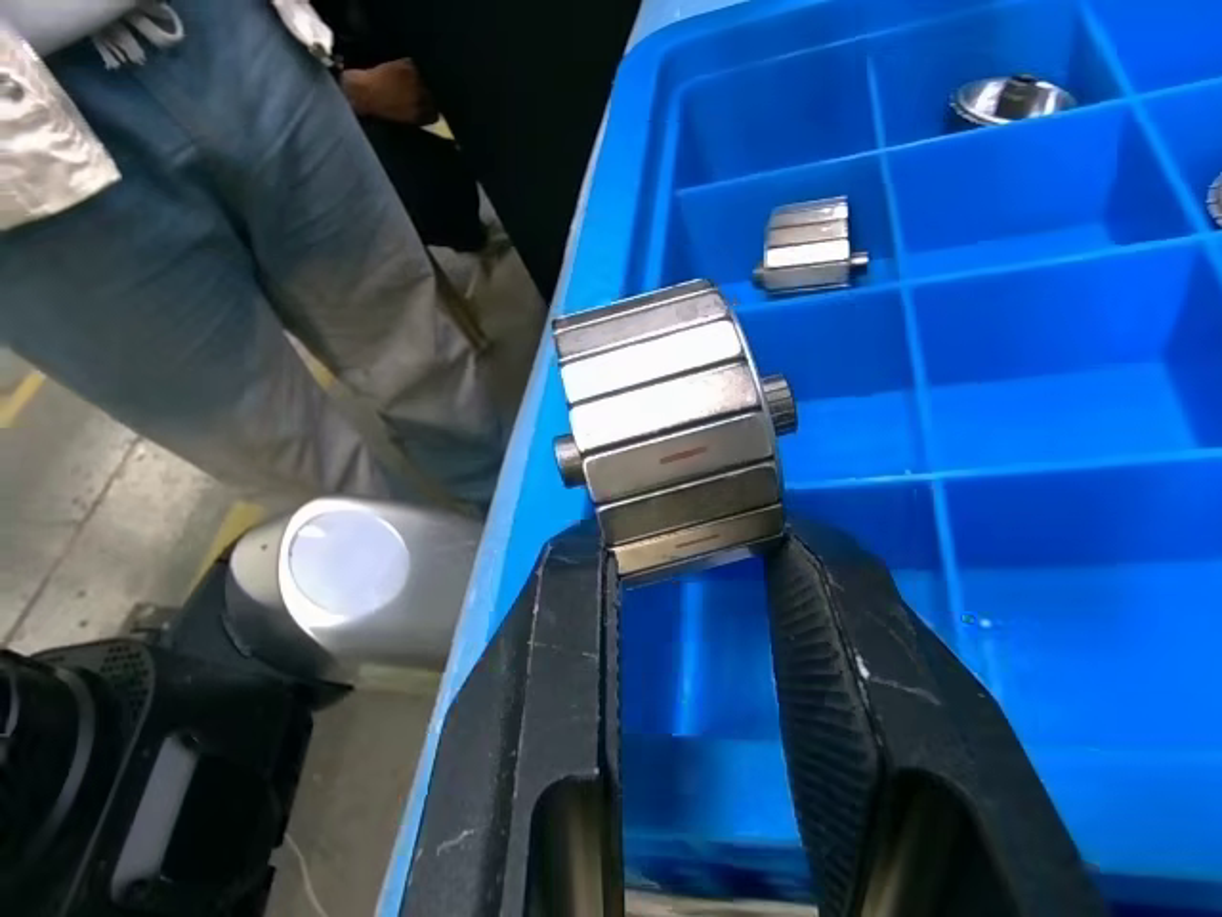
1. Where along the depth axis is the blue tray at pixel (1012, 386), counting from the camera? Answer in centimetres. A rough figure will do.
16 centimetres
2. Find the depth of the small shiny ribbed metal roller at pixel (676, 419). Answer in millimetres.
92 millimetres
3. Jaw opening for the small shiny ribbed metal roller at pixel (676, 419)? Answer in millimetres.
32 millimetres
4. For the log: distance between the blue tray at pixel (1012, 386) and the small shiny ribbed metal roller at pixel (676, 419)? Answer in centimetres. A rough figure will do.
11 centimetres
